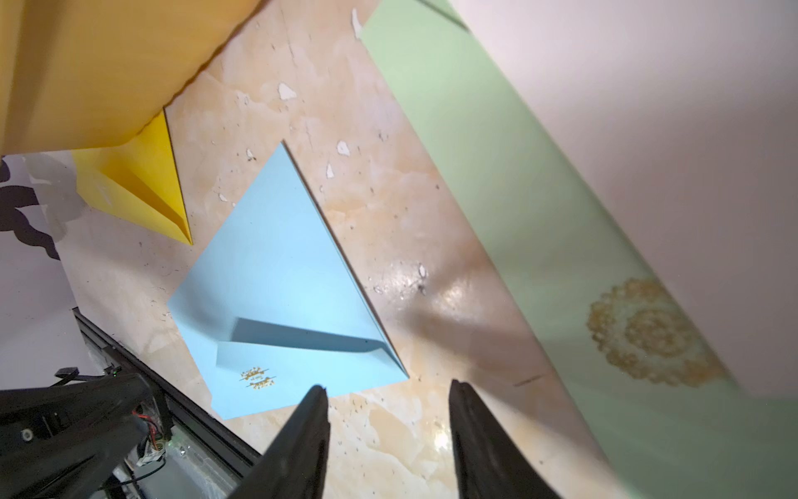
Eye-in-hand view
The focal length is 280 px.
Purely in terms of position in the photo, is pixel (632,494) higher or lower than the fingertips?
lower

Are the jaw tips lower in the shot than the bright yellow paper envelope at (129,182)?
yes

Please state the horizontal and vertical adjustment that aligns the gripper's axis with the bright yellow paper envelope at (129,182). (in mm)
196 mm left, 30 mm up

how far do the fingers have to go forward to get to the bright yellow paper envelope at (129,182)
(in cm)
14.0 cm

